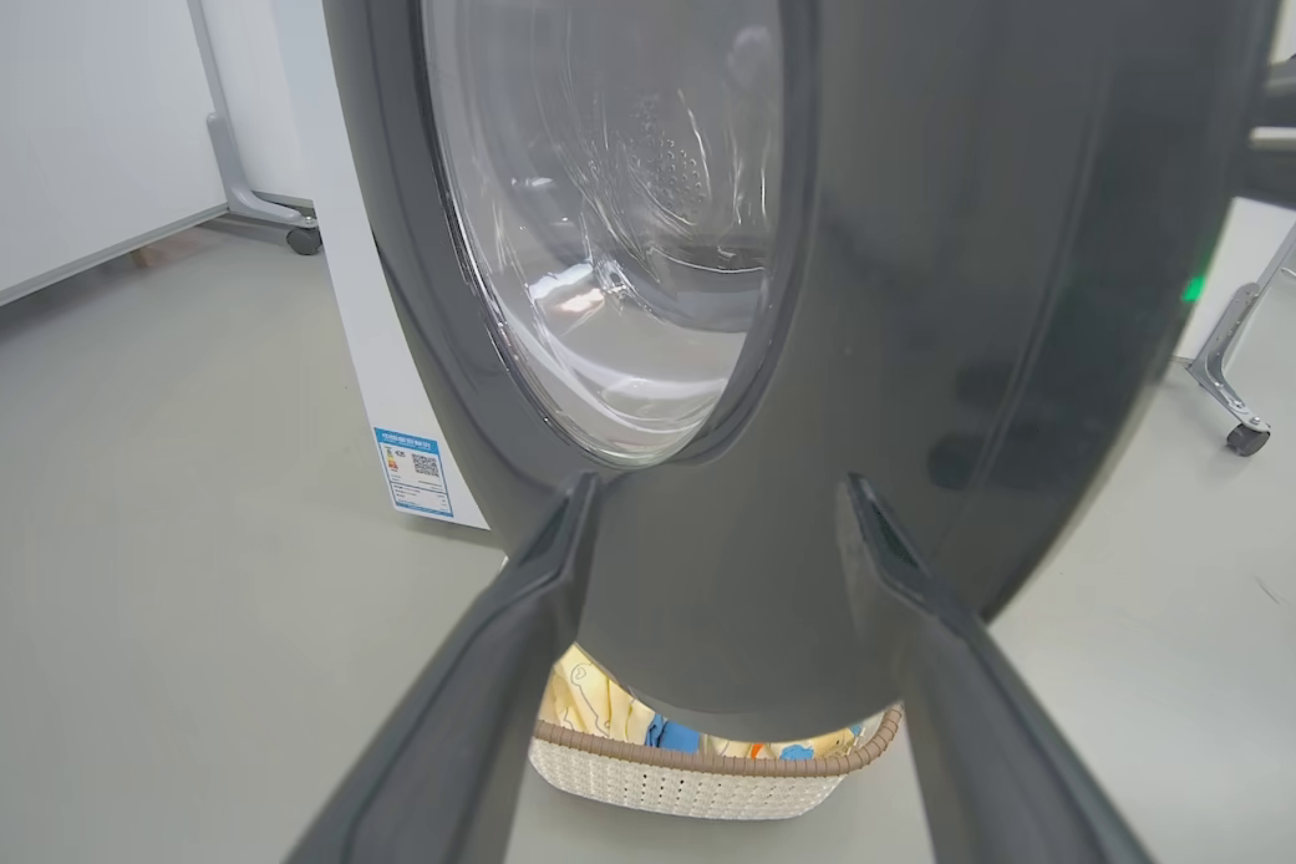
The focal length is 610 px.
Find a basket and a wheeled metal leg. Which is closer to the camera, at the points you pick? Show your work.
Basket: at (648, 778), depth ≈ 38.3 cm
Wheeled metal leg: at (244, 202), depth ≈ 112.1 cm
Compare the depths: 38.3 < 112.1
Closer to the camera: basket
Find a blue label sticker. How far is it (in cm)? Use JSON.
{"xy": [410, 455], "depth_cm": 58.7}
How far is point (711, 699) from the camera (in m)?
0.197
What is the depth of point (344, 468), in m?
0.711
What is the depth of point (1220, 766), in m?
0.547
